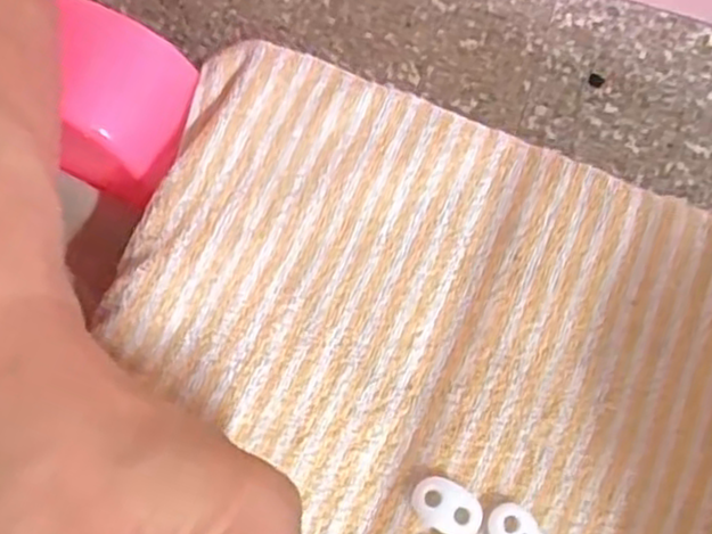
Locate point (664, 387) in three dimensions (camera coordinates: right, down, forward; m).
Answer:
(0.102, 0.040, 0.272)

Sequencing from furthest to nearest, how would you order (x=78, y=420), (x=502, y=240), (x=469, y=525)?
(x=502, y=240)
(x=469, y=525)
(x=78, y=420)

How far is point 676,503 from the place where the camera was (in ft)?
0.863

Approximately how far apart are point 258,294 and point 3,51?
0.353 feet

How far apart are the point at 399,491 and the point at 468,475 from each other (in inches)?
0.92

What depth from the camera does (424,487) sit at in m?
0.259

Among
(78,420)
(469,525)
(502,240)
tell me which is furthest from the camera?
(502,240)

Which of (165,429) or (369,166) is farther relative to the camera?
(369,166)

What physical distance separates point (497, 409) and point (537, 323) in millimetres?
33

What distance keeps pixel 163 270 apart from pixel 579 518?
0.517 ft

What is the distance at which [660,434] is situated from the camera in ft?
0.880

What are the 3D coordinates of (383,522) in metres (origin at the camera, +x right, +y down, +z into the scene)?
(0.009, 0.081, 0.259)

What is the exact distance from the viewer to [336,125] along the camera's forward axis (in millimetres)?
298

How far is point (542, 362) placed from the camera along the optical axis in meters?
0.276

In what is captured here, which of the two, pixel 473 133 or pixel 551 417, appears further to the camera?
pixel 473 133

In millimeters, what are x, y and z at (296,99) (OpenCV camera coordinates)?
(-22, -61, 301)

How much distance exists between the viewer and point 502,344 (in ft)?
0.910

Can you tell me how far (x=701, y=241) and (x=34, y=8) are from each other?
9.27 inches

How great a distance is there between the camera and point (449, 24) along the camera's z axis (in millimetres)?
910

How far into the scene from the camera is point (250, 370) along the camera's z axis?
271mm

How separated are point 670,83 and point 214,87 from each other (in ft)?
2.307

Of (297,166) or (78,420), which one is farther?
(297,166)

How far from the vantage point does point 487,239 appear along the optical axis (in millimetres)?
288
